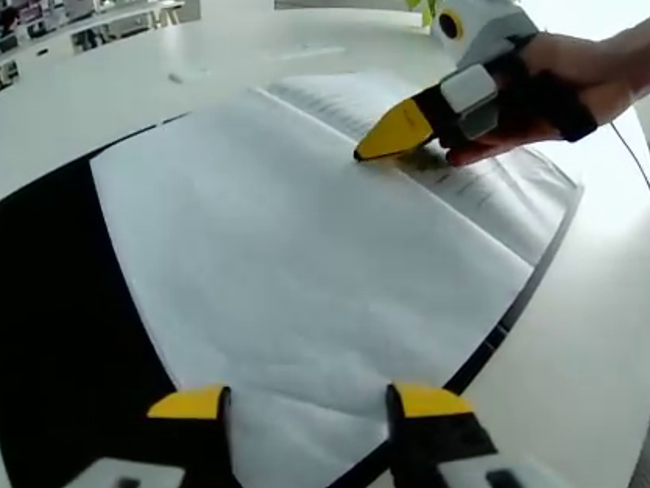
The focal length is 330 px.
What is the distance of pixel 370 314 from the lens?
0.150 meters

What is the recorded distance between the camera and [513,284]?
16.4 cm

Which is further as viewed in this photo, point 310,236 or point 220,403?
point 310,236

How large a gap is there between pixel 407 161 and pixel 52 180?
11.89 inches

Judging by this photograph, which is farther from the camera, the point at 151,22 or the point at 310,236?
the point at 151,22

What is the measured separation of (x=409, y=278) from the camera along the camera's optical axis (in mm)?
165

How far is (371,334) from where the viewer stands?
144 mm

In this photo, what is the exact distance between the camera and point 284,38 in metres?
0.558

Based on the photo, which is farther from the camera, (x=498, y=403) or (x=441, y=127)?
(x=441, y=127)

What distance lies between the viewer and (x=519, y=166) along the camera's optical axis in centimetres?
25.0

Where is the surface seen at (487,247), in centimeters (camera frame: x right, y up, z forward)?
(9.8, -0.2, 18.1)

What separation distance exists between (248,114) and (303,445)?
0.262 meters

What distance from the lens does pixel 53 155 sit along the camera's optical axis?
0.242 metres

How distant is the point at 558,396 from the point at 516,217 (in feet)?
0.410

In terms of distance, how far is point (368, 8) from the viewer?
238.5cm

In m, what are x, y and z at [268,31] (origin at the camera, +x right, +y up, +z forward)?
(-0.117, 0.463, 0.603)

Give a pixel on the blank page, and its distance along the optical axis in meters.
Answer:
[289, 239], 0.180 meters

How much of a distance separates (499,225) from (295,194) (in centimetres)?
13.6
